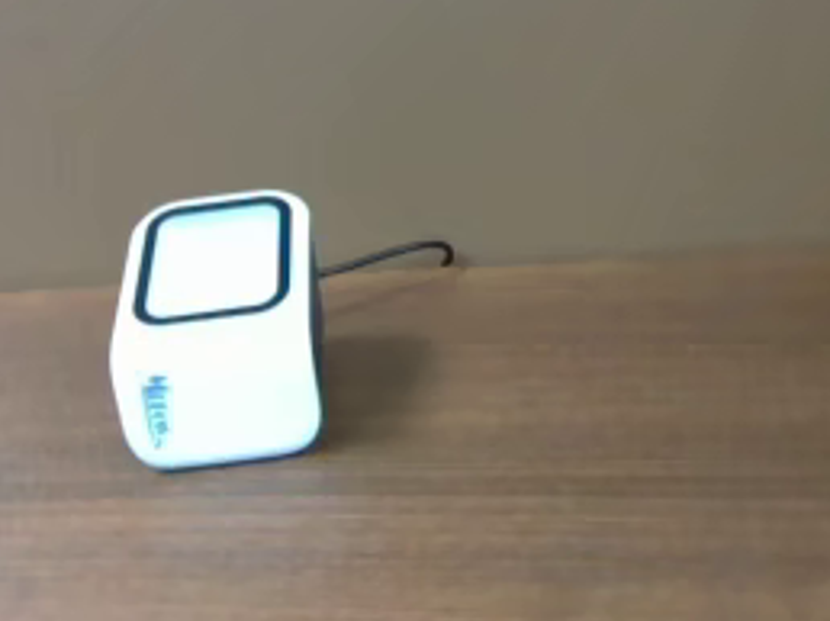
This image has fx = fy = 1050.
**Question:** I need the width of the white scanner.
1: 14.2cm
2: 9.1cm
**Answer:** 2

